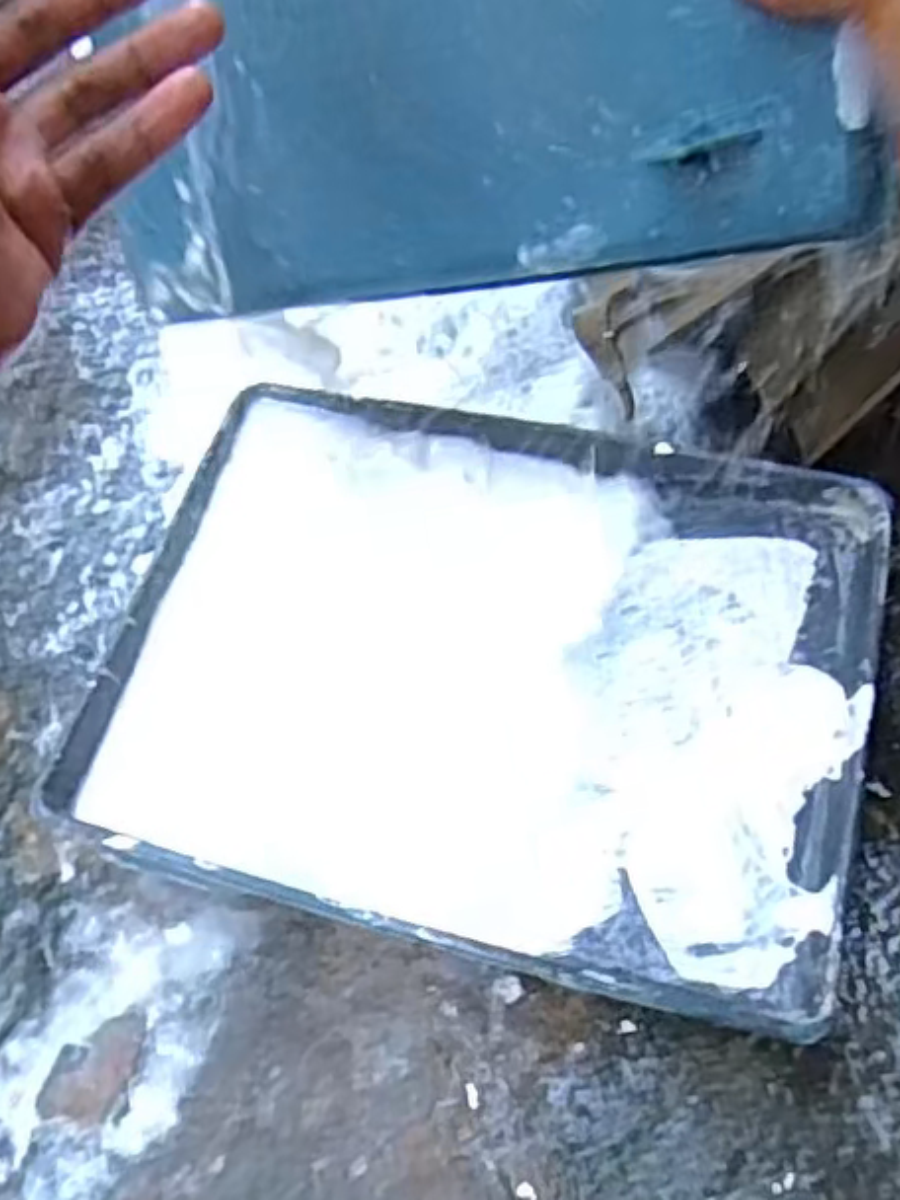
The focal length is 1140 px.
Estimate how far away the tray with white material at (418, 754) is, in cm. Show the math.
Edge pixels: (88, 694), (855, 846)
Actual size ≈ 37.6 cm
Apparent size = √((855 − 88)² + (846 − 694)²) = 782 px
Depth = focal length × actual size / apparent size = 1140 × 37.6 / 782 = 54.8 cm
